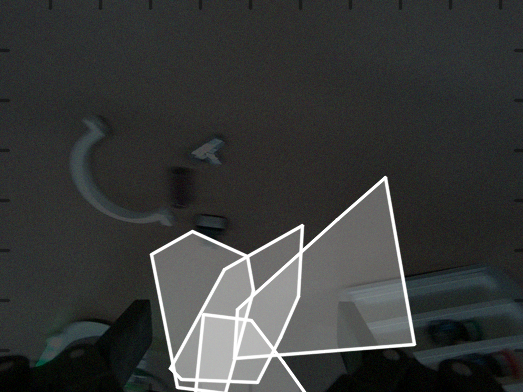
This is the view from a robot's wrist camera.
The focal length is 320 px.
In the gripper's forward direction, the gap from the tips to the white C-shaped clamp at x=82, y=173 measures 33.3 centimetres.
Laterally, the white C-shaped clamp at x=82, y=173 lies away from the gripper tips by 27.3 centimetres left.
